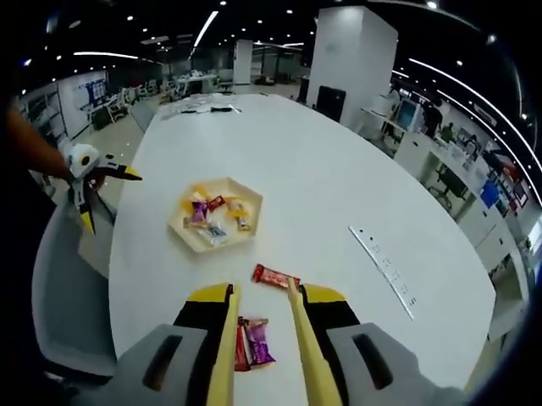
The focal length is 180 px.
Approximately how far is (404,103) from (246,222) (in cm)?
241.7

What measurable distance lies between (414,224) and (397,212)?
0.252 feet

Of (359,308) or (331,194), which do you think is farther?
(331,194)

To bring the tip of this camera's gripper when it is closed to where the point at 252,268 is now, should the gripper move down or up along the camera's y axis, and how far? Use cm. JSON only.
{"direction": "down", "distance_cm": 5.9}

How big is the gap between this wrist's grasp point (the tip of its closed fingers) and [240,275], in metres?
0.202

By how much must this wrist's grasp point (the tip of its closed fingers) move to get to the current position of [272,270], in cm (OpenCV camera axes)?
(-0.3, 5.9, 18.1)

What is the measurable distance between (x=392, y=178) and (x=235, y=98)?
1363 millimetres

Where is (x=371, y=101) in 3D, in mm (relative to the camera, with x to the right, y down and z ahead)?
(1584, -1610, 2048)

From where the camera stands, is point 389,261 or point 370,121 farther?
point 370,121

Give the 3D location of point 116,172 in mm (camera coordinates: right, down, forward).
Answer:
(-337, -76, 288)

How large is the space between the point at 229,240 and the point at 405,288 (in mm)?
413

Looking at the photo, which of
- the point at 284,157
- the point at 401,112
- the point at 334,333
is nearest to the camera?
the point at 334,333

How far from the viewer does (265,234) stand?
37.9 cm

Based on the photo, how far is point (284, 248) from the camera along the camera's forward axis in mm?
358

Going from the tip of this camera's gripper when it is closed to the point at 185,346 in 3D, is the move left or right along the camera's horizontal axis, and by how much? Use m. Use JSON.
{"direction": "left", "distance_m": 0.041}

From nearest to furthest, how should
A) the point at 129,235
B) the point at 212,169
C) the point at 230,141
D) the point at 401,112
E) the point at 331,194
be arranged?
the point at 129,235 → the point at 331,194 → the point at 212,169 → the point at 230,141 → the point at 401,112

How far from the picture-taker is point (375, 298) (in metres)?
0.279

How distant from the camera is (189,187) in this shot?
41.8cm

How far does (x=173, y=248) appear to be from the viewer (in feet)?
1.082

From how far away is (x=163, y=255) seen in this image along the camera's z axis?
1.035 feet

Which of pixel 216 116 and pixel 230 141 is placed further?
pixel 216 116

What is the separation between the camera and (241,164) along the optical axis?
1.850ft

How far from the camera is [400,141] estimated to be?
2417 mm

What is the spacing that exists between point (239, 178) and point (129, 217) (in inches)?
13.18

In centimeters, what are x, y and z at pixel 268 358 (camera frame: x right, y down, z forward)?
(0.2, 22.2, 19.3)

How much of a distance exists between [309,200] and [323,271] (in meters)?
0.203

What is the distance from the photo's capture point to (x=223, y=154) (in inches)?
23.71
